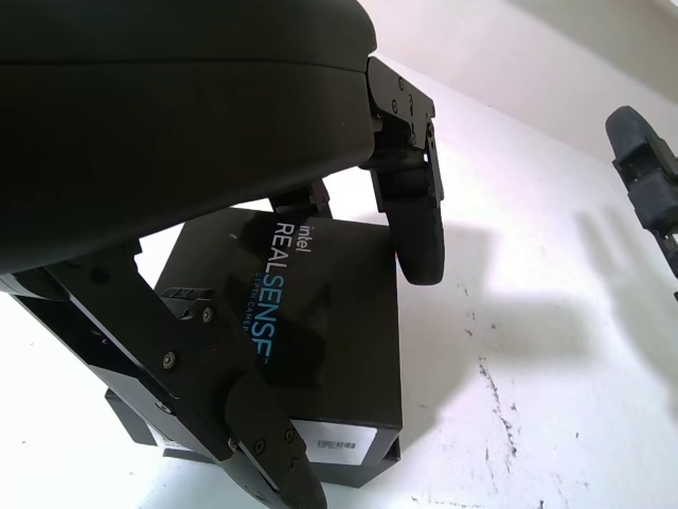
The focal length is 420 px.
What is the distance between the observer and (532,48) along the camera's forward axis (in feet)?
1.650

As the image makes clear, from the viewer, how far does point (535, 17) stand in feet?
1.560

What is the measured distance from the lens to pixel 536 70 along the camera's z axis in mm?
524

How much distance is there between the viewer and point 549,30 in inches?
19.19

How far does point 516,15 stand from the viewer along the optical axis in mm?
474

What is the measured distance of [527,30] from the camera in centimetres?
48.6

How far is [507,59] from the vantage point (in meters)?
0.513

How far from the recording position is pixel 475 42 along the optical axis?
19.55 inches
